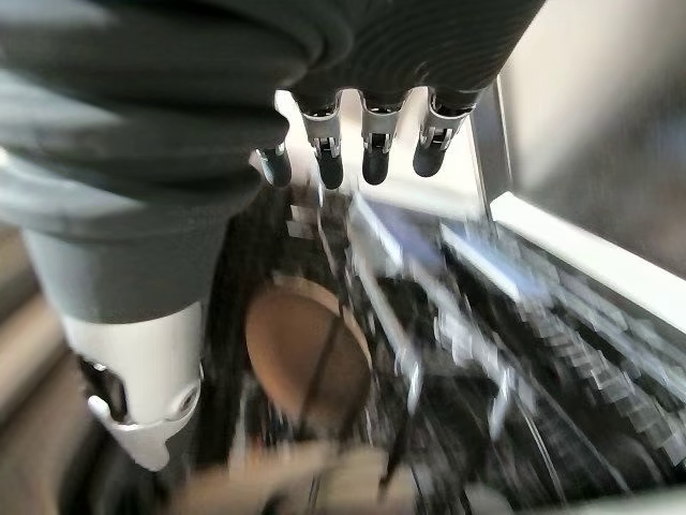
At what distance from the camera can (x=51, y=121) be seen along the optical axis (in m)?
0.04

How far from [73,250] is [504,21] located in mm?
87

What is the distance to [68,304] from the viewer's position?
6.6 cm

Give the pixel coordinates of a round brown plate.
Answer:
(304, 349)

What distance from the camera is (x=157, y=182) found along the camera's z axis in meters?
0.06

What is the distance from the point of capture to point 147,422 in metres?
0.10

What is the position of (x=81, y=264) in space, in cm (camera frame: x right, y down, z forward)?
(-4.3, -0.2, 5.9)

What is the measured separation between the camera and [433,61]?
0.234 ft

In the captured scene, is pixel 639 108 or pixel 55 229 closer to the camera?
pixel 55 229

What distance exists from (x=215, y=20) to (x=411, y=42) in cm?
3.8

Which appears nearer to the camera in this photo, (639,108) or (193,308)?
(193,308)

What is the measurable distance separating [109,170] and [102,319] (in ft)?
0.11

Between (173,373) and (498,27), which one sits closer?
(498,27)

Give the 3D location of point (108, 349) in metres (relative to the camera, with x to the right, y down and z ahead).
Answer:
(-0.048, 0.017, 0.075)

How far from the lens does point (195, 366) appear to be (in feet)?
0.31

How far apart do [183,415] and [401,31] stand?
0.11m

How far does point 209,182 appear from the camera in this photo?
6.0 centimetres

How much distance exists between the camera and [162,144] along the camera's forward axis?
0.164 feet
